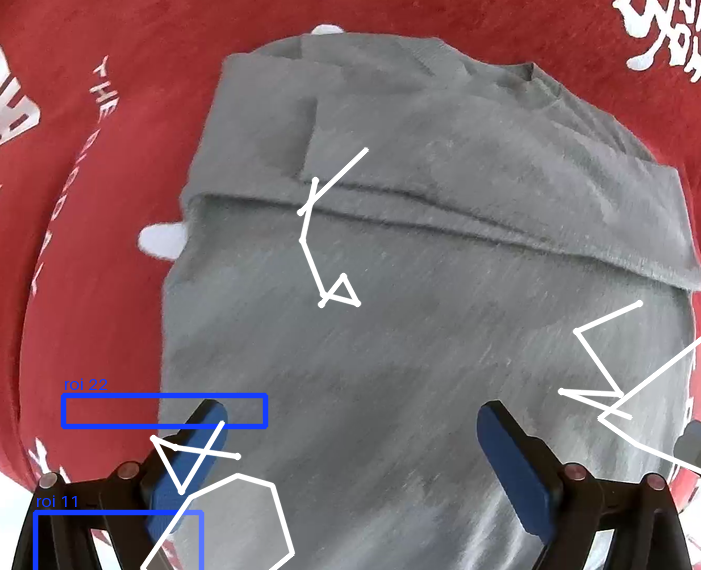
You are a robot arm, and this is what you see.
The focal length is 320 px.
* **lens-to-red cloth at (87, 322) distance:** 7.1 in
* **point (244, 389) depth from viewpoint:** 6.1 in
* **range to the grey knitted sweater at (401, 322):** 6.5 in
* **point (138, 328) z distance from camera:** 6.9 in
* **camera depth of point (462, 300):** 6.6 in
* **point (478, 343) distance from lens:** 6.4 in
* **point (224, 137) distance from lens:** 7.8 in
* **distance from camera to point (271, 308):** 6.6 in
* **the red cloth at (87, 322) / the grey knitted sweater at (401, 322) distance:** 8.8 in
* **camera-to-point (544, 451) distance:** 2.7 in
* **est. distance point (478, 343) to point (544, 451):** 3.7 in
